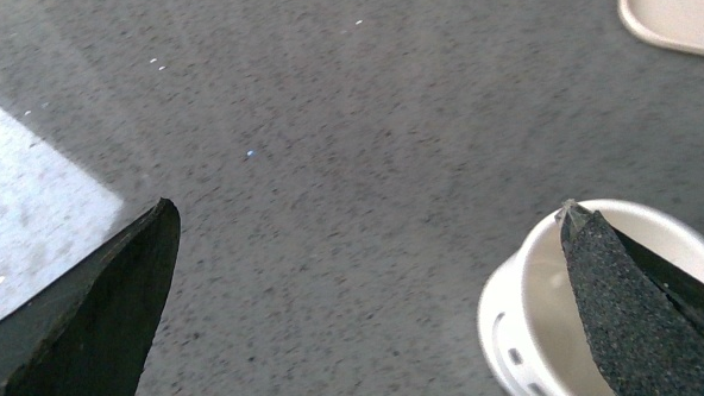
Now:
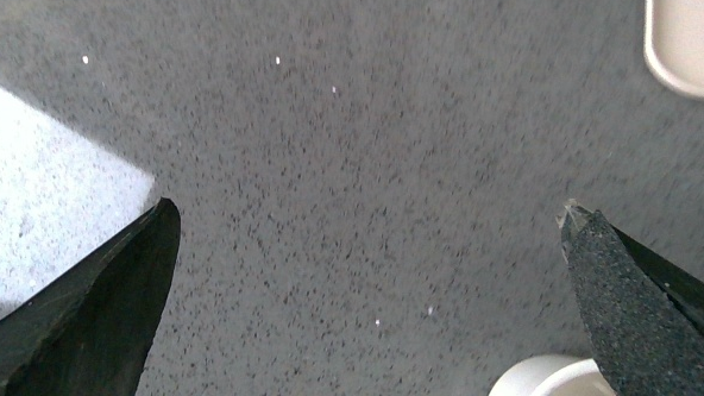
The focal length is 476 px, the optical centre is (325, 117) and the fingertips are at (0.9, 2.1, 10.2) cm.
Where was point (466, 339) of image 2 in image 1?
[465, 240]
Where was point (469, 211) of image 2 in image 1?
[466, 134]
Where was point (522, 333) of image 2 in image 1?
[516, 236]
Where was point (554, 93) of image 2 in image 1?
[542, 42]
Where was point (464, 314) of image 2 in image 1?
[463, 219]
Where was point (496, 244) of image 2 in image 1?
[491, 161]
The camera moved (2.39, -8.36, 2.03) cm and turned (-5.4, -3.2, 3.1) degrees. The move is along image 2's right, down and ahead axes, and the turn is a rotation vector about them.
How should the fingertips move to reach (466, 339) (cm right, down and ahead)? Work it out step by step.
Same point in image 1: (465, 240)
Lens distortion: small
With the camera's turn undone = (465, 240) rotated by (5.4, 3.2, -3.1) degrees = (497, 187)
Disparity in y = 187 - 339 = -152 px
Pixels from centre = 187 - 117 = 70 px
Depth = (focal length * move down - pixels from centre * move ahead) / disparity = (476 * (-8.36) - 70 * 2.03) / (-152) = (-3979.36 - 142.1) / (-152) = -4121.46 / (-152) = 27.1 cm
Right of the camera: about 8.1 cm
Down from the camera: about 12.8 cm
From the fingertips = (right, down, depth) - fingertips = (8.1, 12.8, 27.1) - (0.9, 2.1, 10.2) = (7.2, 10.7, 16.9) cm
Between the fingers? no
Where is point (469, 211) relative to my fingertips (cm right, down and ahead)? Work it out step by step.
Same point in image 1: (466, 134)
Lens distortion: small
With the camera's turn undone = (466, 134) rotated by (5.4, 3.2, -3.1) degrees = (495, 80)
Disparity in y = 80 - 211 = -131 px
Pixels from centre = 80 - 117 = -37 px
Depth = (focal length * move down - pixels from centre * move ahead) / disparity = (476 * (-8.36) - (-37) * 2.03) / (-131) = (-3979.36 - (-75.11)) / (-131) = -3904.25 / (-131) = 29.8 cm
Right of the camera = (x - centre x) * depth / focal length = (469 - 325) * 29.8 / 476 = 9.0 cm
Down from the camera = (y - centre y) * depth / focal length = (211 - 117) * 29.8 / 476 = 5.9 cm
From the fingertips = (right, down, depth) - fingertips = (9.0, 5.9, 29.8) - (0.9, 2.1, 10.2) = (8.1, 3.8, 19.6) cm
Between the fingers? no
